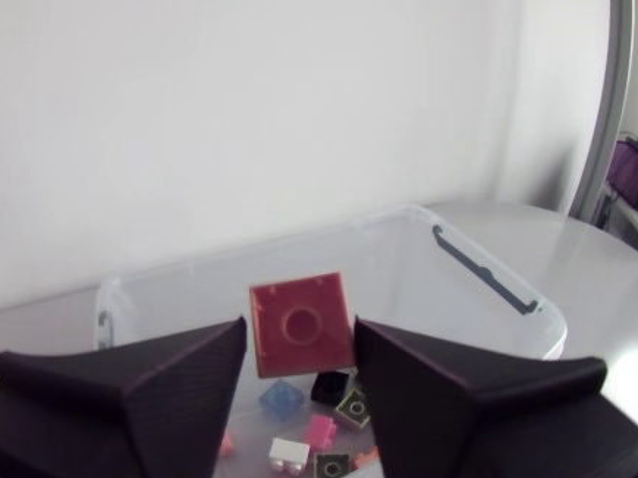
Edge to edge, the red brick at (301, 323) spans 31 mm.
